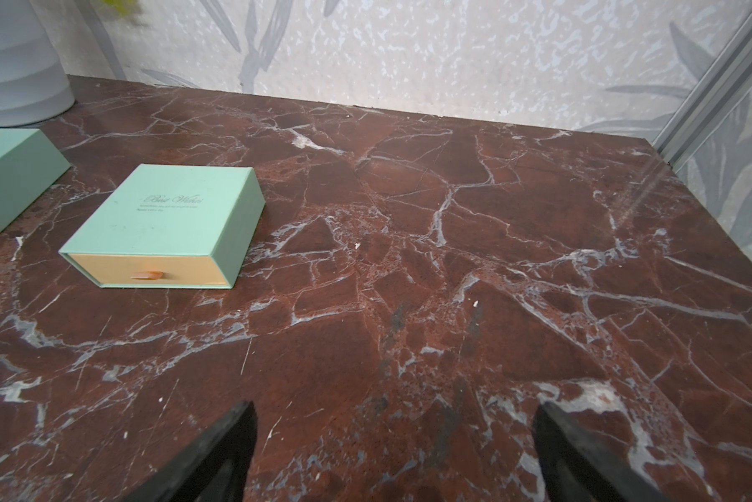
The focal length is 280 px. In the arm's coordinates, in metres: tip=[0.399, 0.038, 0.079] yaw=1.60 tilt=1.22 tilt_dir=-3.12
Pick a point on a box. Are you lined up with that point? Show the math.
Box: pixel (168, 234)
Where the gripper would land, going straight down: (386, 457)
Error right in the picture ≈ -0.148 m
Error up in the picture ≈ 0.104 m
Picture right, in the arm's axes = (cos(yaw), sin(yaw)) = (cos(1.60), sin(1.60)) = (-0.029, 1.000)
Picture up, in the arm's axes = (-sin(yaw), cos(yaw)) = (-1.000, -0.029)
Move = error right · picture right + error up · picture up = -0.148 · (-0.029, 1.000) + 0.104 · (-1.000, -0.029) = (-0.100, -0.151) m
New position = tip + move = (0.399, 0.038) + (-0.100, -0.151) = (0.299, -0.113) m
Length of the move = √((-0.100)² + (-0.151)²) = 0.181 m
Lined up (within 0.02 m)? 0.181 ≥ 0.02, so no
